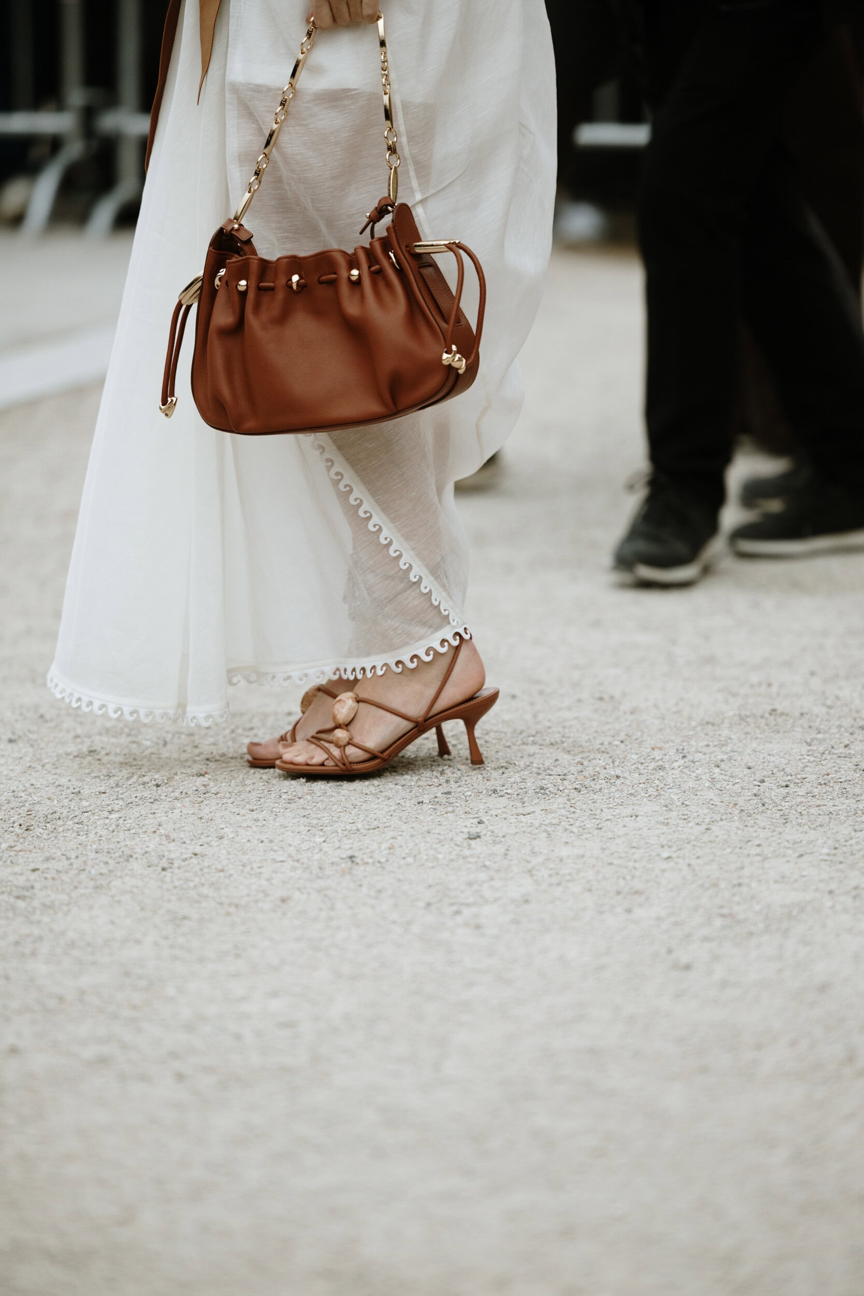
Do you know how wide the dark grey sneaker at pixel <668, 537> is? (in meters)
Approximately 0.12 m.
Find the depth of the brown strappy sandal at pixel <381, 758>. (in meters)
Approximately 2.01 m.
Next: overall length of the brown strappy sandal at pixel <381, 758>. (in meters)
Approximately 0.22 m.
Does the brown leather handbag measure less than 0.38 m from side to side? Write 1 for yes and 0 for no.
1
